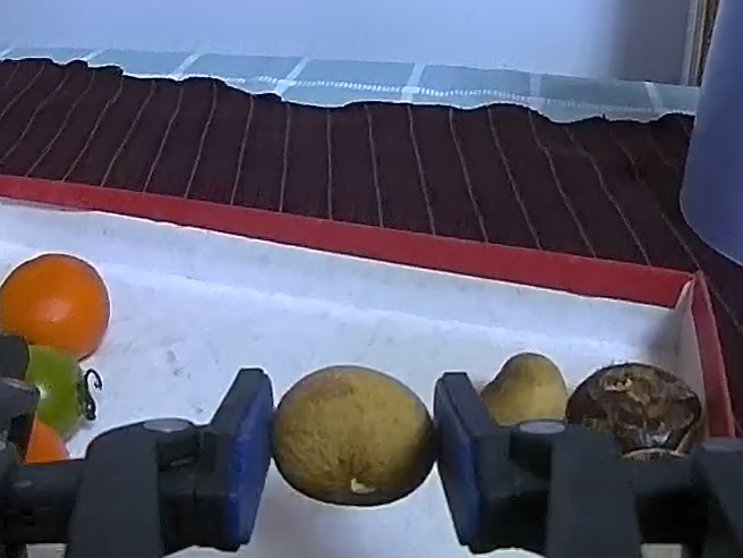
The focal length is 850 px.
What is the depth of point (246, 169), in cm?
46.7
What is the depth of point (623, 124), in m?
0.53
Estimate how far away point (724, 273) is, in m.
0.37
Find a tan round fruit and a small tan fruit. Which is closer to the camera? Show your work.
Tan round fruit: pixel (353, 437), depth ~ 12.8 cm
Small tan fruit: pixel (529, 386), depth ~ 24.9 cm
Comparison: 12.8 < 24.9
Answer: tan round fruit
